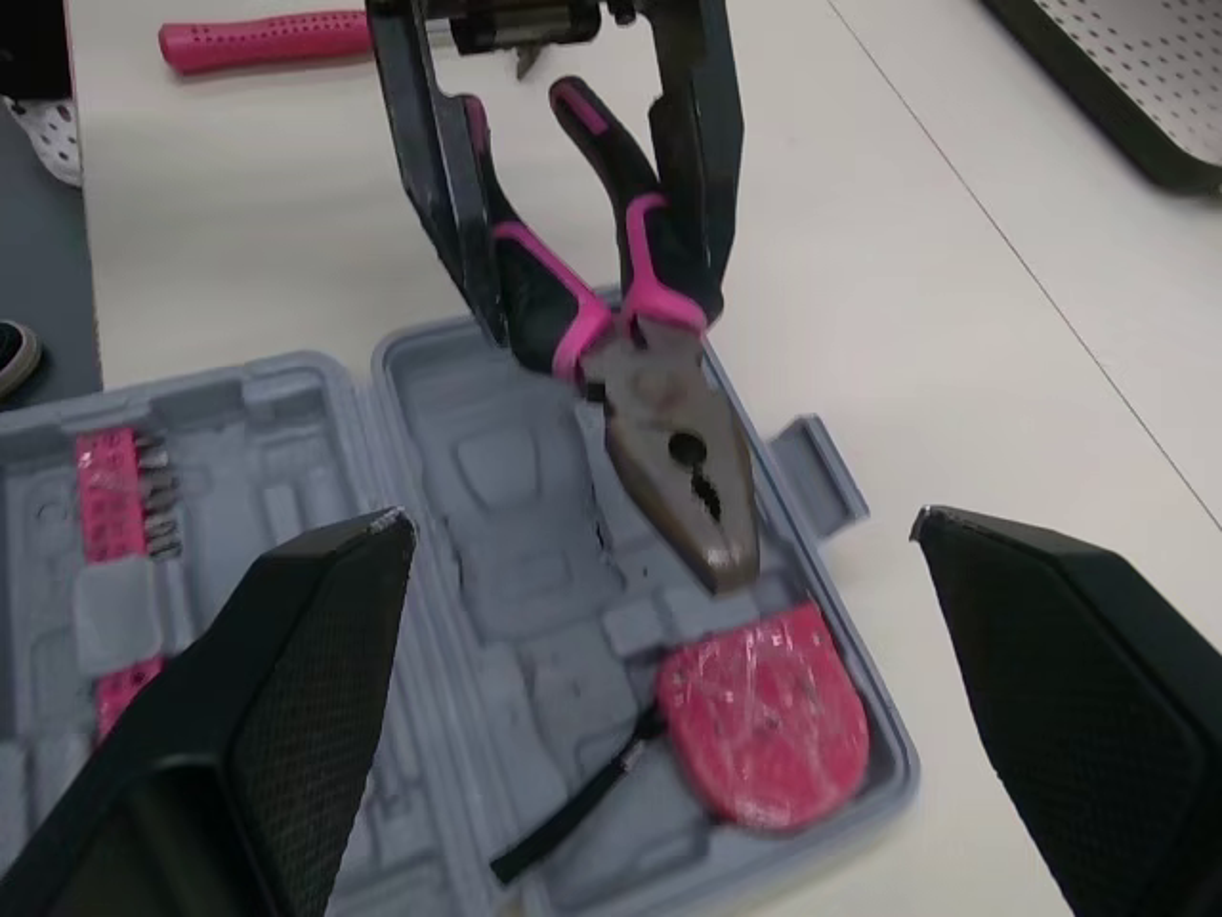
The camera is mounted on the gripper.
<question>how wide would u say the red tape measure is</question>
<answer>2.3 in.</answer>
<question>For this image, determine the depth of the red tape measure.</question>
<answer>8.5 in.</answer>
